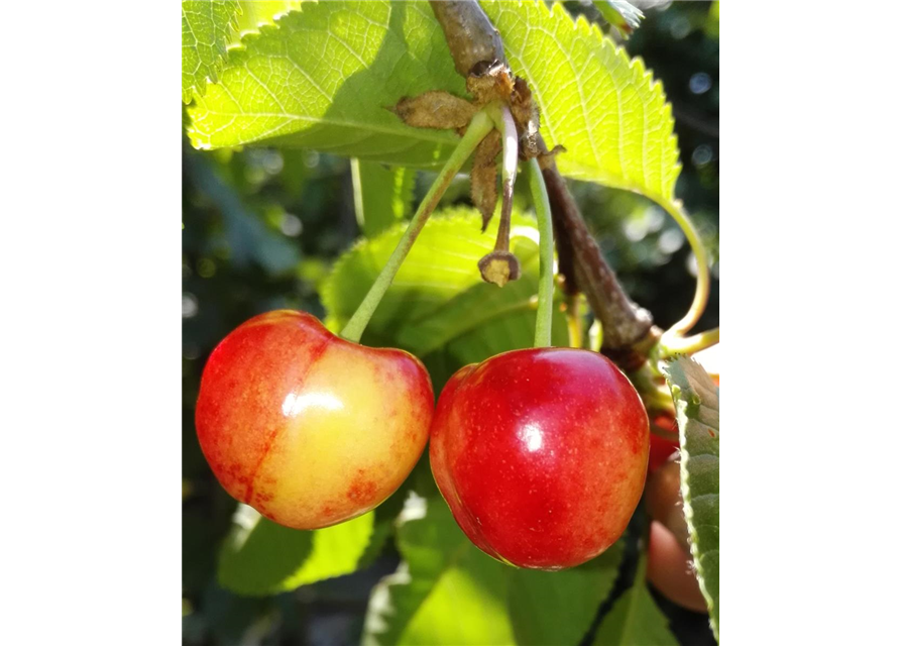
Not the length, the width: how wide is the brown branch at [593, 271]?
0.2 in
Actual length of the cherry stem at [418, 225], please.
1.1 in
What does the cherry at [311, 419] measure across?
0.9 in
